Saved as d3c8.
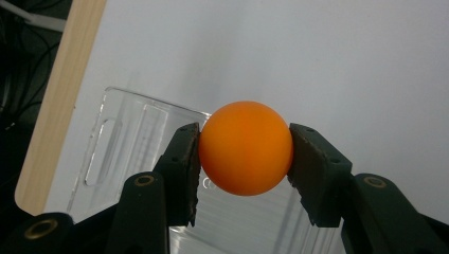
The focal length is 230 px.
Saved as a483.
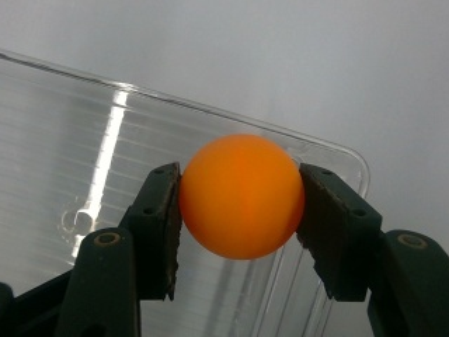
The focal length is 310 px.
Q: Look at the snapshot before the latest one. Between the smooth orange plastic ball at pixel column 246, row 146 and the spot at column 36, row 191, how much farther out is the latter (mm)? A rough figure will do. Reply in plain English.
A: Roughly 342 mm.
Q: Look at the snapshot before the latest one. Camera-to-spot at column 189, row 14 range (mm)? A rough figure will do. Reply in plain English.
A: It's about 332 mm away.
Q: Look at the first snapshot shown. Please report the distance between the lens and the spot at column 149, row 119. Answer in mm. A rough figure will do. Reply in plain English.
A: It's about 335 mm away.
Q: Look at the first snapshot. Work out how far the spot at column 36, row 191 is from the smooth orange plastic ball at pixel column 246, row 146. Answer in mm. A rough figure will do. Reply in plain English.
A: Approximately 505 mm.
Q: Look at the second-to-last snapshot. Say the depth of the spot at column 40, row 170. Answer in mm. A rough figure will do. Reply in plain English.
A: Its depth is about 420 mm.
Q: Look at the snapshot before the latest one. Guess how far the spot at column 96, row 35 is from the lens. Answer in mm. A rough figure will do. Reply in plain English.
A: It's roughly 382 mm from the lens.
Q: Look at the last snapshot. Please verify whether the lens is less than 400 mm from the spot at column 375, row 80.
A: yes
